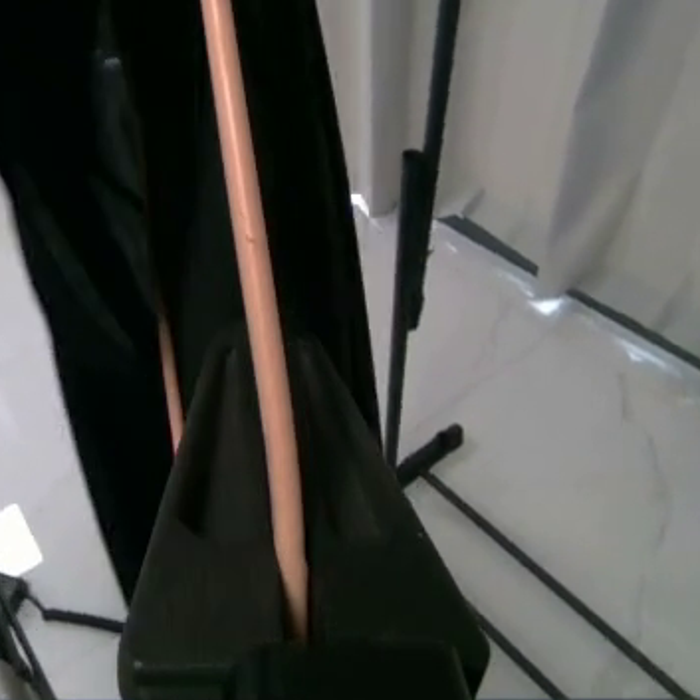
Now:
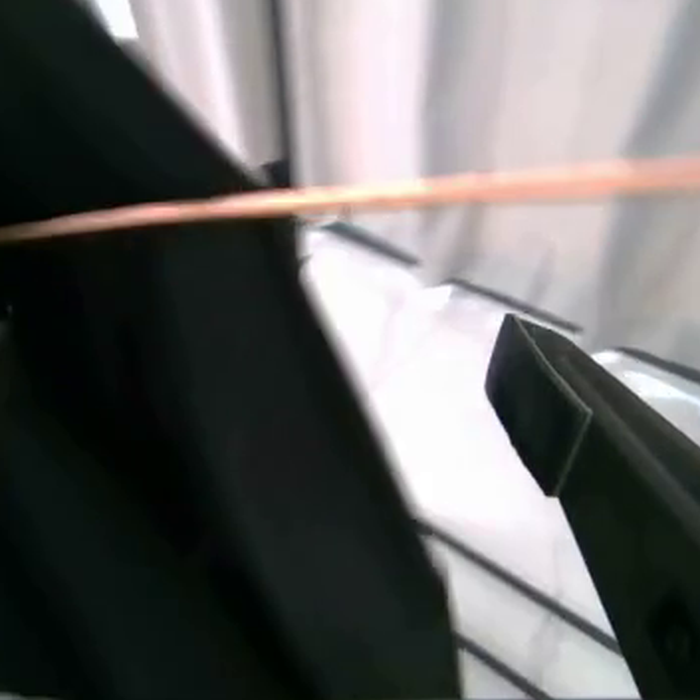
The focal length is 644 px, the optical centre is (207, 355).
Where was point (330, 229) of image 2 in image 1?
[447, 222]
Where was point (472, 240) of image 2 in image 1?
[602, 254]
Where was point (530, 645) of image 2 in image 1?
[593, 682]
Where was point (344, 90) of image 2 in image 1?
[489, 79]
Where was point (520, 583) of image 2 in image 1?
[594, 617]
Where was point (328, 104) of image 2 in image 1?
[469, 91]
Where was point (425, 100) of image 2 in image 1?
[579, 99]
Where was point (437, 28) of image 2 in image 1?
[608, 24]
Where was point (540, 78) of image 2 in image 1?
out of view
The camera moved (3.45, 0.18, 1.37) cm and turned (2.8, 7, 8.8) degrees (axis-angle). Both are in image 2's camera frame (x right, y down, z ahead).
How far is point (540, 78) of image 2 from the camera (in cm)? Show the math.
Match in image 1: out of view, so can't triangulate
Depth by eye ≈ 119.9 cm
